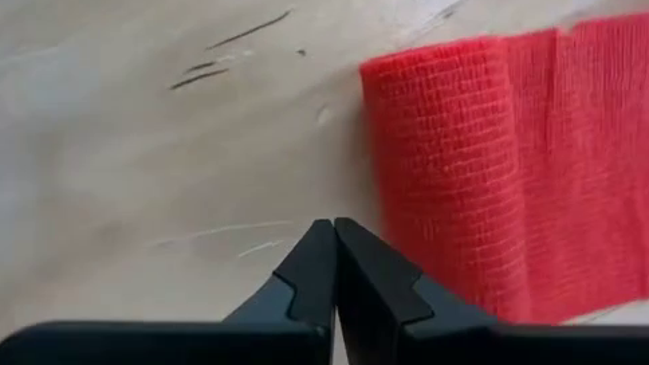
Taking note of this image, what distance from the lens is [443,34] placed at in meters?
0.125

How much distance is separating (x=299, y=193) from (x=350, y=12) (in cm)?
5.2

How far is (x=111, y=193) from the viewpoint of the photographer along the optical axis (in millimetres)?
111

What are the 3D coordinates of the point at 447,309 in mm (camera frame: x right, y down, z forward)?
(17, 18, 64)

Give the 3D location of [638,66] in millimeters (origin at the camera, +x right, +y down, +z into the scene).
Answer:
(100, -37, 143)

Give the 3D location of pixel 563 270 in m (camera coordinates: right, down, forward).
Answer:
(0.080, 0.029, 0.152)

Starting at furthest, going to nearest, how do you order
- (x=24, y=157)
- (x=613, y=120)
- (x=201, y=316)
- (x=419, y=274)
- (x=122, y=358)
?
(x=613, y=120), (x=201, y=316), (x=24, y=157), (x=419, y=274), (x=122, y=358)

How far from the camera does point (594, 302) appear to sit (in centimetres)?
15.9

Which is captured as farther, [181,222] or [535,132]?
[535,132]

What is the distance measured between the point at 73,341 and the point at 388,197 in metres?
0.101

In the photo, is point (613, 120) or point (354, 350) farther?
point (613, 120)

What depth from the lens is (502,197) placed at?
0.409 ft

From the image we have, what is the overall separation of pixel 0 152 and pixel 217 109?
5.5 cm

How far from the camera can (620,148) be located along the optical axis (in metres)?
0.148

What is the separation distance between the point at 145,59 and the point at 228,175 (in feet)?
0.121

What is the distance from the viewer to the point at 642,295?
0.538 feet

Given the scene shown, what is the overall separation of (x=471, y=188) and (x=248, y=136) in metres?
0.062

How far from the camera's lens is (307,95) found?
0.390ft

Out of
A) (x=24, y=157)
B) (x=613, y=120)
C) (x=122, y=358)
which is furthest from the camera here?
(x=613, y=120)

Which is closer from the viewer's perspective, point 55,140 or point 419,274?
point 419,274

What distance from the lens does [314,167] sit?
12.4cm

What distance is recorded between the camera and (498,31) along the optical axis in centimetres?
12.9

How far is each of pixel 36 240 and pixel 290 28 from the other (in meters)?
0.087
